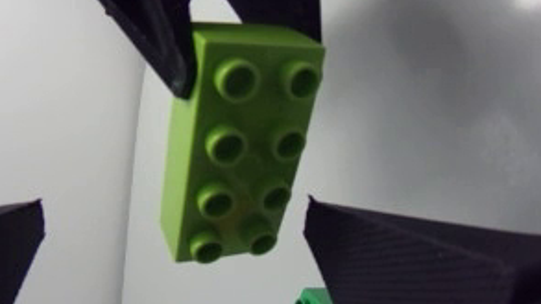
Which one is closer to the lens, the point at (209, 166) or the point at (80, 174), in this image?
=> point at (209, 166)
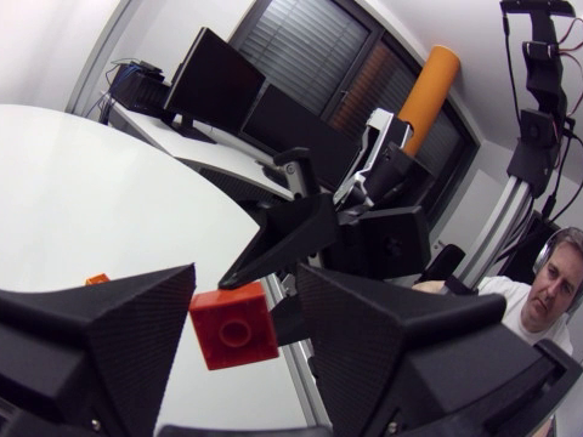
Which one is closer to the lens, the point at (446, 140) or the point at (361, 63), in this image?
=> point at (361, 63)
